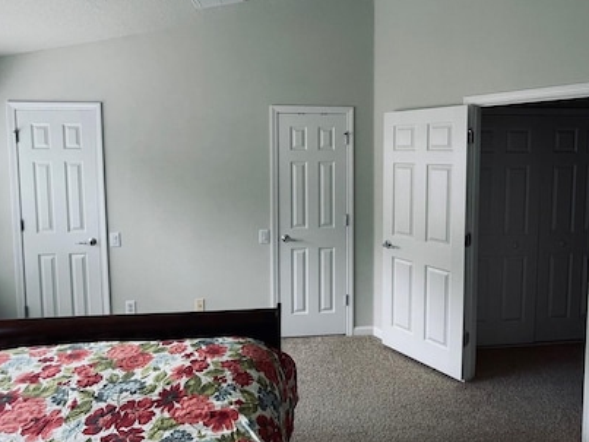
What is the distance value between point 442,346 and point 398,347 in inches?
18.4

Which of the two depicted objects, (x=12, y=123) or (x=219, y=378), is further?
(x=12, y=123)

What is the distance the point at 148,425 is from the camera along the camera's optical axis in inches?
63.5

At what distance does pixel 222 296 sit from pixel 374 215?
154cm

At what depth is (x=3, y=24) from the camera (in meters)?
2.98

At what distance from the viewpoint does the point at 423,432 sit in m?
2.60

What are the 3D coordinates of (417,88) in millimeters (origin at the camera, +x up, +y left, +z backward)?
(1066, -993, -3191)

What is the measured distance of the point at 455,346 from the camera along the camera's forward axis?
10.0ft

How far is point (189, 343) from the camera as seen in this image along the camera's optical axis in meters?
2.18

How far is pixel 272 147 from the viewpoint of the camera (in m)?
3.72

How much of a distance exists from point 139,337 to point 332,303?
6.30 ft

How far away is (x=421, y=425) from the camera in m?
2.67

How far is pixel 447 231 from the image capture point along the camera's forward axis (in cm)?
301

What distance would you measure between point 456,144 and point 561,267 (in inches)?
65.4

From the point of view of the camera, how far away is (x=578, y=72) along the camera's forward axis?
6.93 ft

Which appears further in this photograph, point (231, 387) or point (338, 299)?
point (338, 299)

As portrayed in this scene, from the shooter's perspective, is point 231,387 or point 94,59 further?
point 94,59

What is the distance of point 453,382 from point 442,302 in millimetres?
577

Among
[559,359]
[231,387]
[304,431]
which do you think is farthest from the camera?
[559,359]

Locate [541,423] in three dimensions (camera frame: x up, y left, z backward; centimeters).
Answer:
(-124, -154, -259)

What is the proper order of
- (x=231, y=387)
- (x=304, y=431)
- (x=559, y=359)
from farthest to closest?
(x=559, y=359) → (x=304, y=431) → (x=231, y=387)

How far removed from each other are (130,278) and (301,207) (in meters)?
1.61

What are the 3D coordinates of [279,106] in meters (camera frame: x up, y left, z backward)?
(1.03, 0.11, -3.67)
